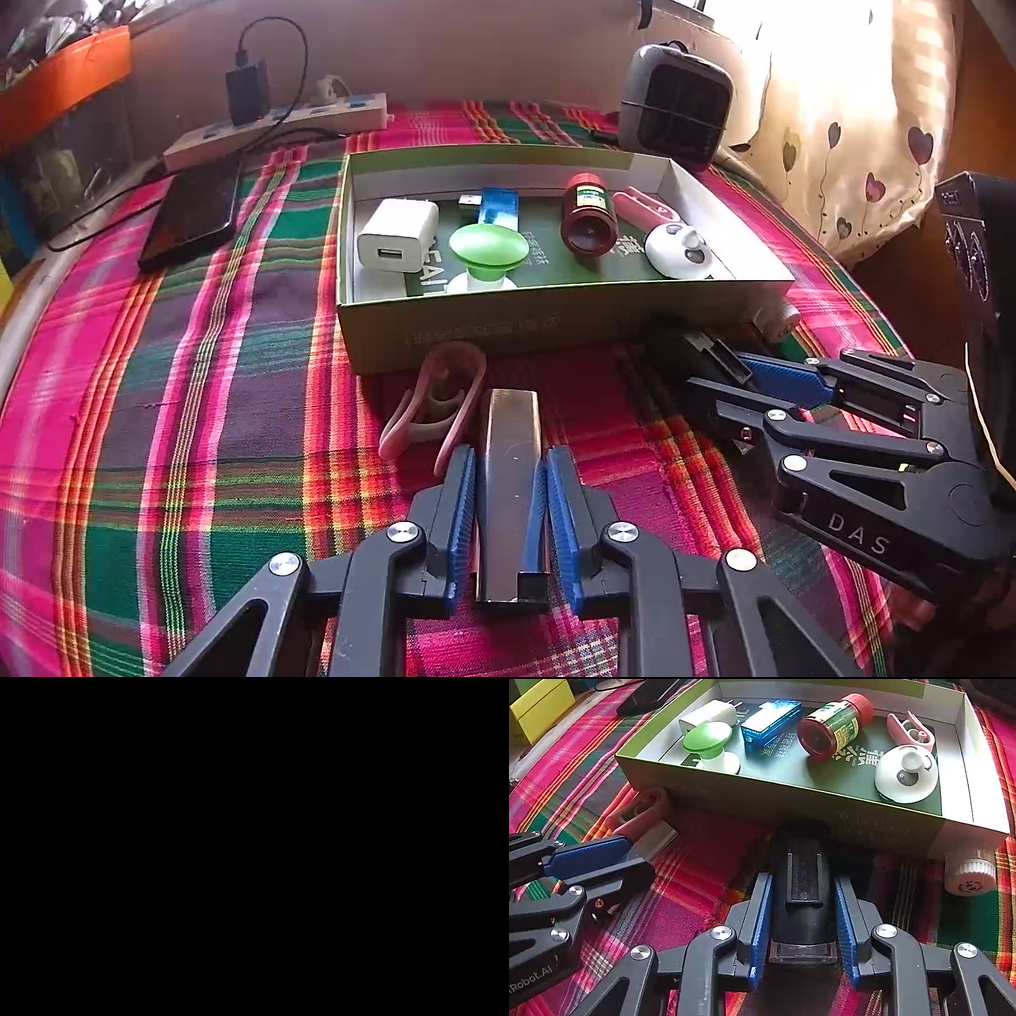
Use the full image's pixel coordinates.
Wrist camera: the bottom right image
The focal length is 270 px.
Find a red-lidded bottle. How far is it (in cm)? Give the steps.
Pixel: (834, 727)
Edge pixels: (822, 705), (849, 743)
Size in the image = √((849 − 822)² + (743 − 705)²) = 47 px
True size ≈ 3.1 cm
Depth = focal length × true size / size in the image = 270 × 3.1 / 47 = 17.8 cm
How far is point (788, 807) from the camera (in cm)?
13.5
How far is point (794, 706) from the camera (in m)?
0.207
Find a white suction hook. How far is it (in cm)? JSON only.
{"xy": [907, 774], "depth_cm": 14.7}
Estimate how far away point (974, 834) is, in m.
0.107
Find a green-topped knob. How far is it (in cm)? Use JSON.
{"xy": [710, 743], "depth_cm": 15.5}
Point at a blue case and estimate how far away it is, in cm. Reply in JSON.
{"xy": [771, 726], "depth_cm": 19.4}
